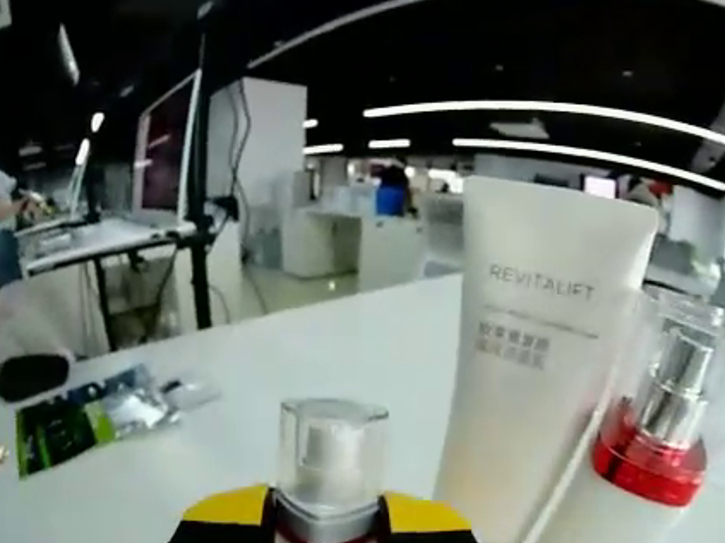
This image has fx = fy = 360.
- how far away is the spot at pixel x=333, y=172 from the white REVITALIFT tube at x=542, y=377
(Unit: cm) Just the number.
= 452.8
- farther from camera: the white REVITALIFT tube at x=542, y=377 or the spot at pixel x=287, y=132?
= spot at pixel x=287, y=132
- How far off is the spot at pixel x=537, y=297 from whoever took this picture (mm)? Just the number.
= 94
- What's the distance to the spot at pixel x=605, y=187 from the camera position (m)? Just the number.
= 3.561
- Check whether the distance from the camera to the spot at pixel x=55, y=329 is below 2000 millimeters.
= Yes
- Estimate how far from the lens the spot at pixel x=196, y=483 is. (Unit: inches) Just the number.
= 7.4
